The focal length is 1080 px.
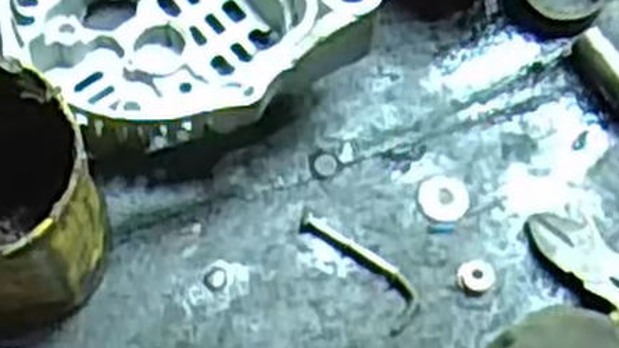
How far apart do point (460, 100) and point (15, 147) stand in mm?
201

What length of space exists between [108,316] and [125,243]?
0.111 feet

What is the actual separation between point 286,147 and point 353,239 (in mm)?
52

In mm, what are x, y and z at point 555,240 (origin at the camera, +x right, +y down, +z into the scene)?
(103, 28, 470)

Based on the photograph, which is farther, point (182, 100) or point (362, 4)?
point (182, 100)

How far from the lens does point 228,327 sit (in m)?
0.452

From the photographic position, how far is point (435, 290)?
463 mm

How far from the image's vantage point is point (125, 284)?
45.5cm

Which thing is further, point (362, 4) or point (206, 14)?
point (206, 14)

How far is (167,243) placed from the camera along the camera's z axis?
463 mm

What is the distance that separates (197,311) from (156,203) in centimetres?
5.2

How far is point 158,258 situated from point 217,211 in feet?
0.109

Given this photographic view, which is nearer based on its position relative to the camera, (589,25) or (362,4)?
(362,4)

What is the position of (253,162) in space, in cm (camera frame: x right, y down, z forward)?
(-2.5, -0.5, 48.1)

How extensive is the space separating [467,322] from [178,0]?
194 millimetres

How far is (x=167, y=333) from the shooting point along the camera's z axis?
44.9 centimetres

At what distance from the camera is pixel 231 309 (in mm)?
454

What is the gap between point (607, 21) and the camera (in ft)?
1.703

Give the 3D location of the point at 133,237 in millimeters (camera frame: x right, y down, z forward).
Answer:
(-76, 28, 464)

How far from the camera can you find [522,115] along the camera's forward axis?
501mm

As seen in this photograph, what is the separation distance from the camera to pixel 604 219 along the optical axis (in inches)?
18.99
